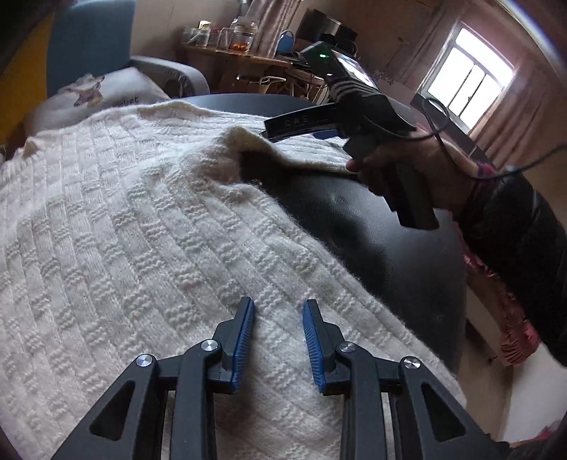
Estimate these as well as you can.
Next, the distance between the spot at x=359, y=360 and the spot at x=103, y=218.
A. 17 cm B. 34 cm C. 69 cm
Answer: A.
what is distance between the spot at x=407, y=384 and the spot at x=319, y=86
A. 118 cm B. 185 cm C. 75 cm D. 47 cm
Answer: B.
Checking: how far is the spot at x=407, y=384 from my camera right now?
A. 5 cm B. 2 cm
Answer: A.
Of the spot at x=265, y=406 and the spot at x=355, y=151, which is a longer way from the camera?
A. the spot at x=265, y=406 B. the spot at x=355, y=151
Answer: B.
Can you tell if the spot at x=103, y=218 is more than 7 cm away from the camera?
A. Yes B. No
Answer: A.
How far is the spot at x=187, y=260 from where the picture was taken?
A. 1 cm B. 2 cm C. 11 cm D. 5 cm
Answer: C.
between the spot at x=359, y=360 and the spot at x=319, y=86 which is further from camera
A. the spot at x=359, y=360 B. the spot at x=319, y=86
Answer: B.
